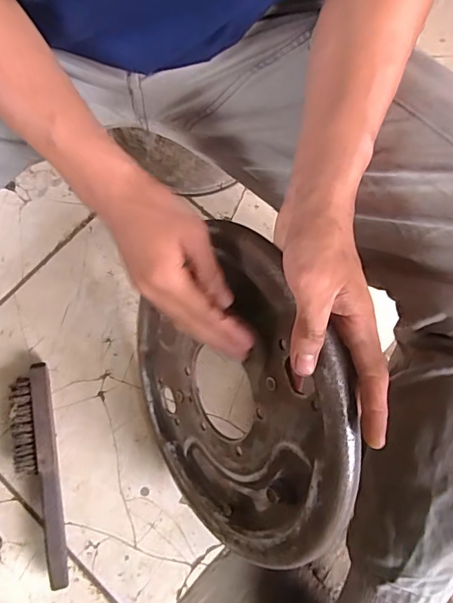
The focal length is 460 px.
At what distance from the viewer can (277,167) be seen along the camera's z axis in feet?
1.29

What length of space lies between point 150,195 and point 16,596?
18.59 inches

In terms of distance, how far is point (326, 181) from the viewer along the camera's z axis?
1.006 ft

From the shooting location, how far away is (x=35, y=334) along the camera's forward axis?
583 millimetres

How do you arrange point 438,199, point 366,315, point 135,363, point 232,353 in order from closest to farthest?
point 366,315 < point 438,199 < point 232,353 < point 135,363

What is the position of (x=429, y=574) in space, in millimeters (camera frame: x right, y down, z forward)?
(168, 226, 383)

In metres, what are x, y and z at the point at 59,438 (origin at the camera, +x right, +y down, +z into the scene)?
(-0.200, 0.163, 0.552)

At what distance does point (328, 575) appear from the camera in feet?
1.70

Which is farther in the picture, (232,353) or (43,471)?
(43,471)

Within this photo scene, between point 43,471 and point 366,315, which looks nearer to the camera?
point 366,315

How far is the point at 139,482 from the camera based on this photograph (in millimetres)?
532

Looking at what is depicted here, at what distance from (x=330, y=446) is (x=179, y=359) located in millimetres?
211

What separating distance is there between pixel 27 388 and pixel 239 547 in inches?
11.56

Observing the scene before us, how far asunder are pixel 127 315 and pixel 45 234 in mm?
161

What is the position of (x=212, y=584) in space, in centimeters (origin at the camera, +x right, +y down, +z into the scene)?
(-1.6, 31.6, 51.7)

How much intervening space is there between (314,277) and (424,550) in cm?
26.1

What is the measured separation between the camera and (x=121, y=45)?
0.36 meters

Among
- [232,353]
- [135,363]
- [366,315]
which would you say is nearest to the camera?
[366,315]

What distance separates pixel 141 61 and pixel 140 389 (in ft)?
1.18

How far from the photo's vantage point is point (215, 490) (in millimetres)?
462

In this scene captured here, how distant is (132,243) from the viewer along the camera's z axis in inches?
13.58

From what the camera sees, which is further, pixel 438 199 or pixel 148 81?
pixel 148 81

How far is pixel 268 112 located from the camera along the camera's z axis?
0.39m
